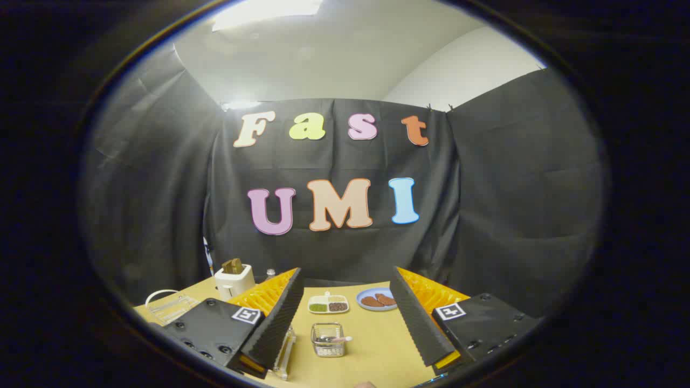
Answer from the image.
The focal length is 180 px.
How far apart, point to point, are the blue plate at 378,299 and the white toaster at 235,279?
Answer:
21.7 inches
How much distance separates the camera from the white divided dish at 328,305?
Answer:
22.5 inches
Find the distance between the surface at 216,110 and the camera.
Answer:
36.1 inches
What is the distance between the camera and the white toaster at 235,279?
Answer:
18.5 inches
in the picture how much farther away the surface at 358,116 is than the blue plate at 378,299
Answer:
20.4 inches
